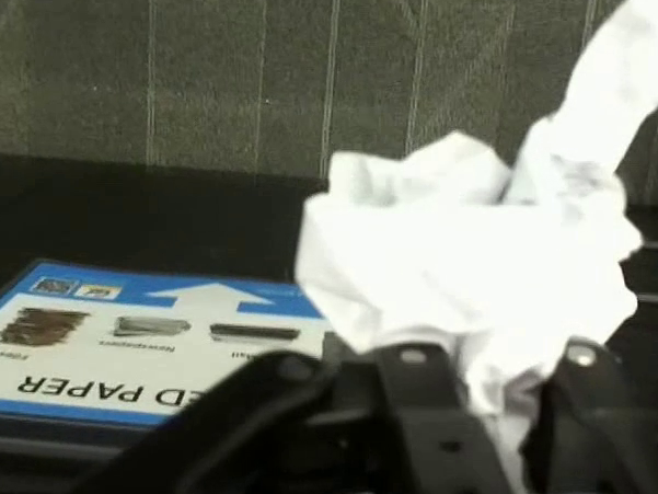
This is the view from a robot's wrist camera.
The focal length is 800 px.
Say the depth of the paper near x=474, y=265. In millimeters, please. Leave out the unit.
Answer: 146
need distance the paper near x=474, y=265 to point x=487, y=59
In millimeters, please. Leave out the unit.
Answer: 870
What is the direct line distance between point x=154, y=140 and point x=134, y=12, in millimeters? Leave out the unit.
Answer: 160
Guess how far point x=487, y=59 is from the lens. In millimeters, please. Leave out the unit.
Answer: 968
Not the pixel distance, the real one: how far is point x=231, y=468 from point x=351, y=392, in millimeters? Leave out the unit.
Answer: 29
